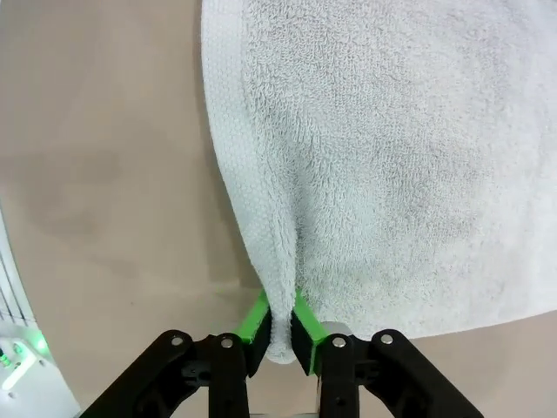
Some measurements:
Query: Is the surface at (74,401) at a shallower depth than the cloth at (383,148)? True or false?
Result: False
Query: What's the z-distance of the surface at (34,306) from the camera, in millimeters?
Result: It's about 150 millimeters away.
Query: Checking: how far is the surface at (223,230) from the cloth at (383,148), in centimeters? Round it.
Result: That's roughly 8 centimeters.
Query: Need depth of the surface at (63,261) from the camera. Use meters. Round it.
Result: The surface at (63,261) sits about 0.14 meters away.
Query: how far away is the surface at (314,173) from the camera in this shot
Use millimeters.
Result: 127 millimeters.
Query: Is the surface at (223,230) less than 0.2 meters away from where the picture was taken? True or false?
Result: True
